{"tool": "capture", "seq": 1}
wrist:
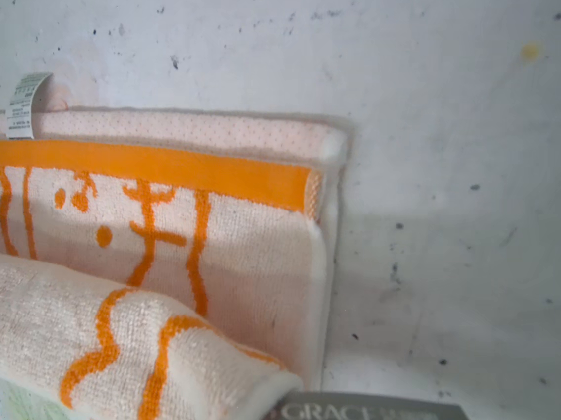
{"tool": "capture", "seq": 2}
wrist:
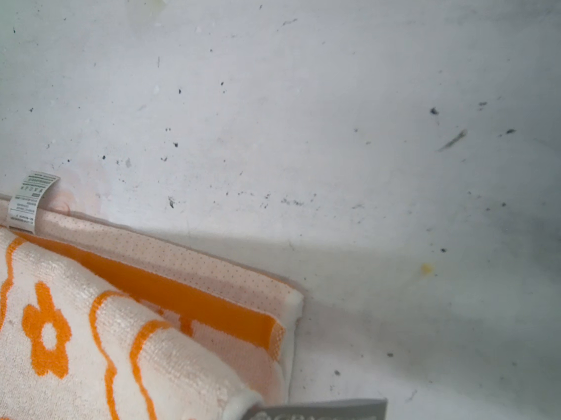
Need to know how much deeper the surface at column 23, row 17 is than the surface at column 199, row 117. 0.054 metres
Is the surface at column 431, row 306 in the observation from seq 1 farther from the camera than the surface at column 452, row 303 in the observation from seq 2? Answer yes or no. No
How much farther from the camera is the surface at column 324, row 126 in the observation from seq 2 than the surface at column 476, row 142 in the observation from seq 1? 0.052 metres
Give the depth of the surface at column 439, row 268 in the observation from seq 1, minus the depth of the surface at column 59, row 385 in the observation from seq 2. -0.033 metres
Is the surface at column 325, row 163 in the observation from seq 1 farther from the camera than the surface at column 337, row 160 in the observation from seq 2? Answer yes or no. No
